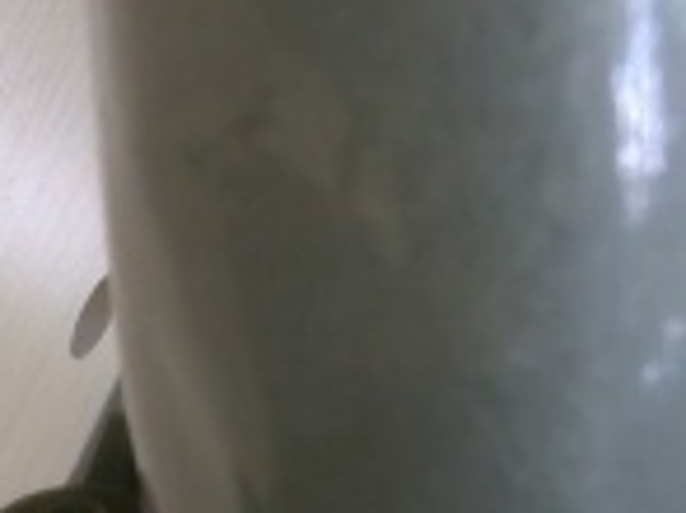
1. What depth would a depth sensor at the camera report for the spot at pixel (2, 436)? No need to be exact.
Approx. 18 inches.
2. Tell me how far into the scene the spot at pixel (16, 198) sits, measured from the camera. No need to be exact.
Approx. 14 inches.
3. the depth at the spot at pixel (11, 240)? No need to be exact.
Approx. 15 inches.
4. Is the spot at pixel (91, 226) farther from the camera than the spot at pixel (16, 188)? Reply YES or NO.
YES.
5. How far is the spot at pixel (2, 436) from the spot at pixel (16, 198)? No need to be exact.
Approx. 5 inches.
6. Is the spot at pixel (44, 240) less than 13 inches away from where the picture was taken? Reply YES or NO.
NO.
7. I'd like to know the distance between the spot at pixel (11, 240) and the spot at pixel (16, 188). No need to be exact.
Approx. 1 inch.
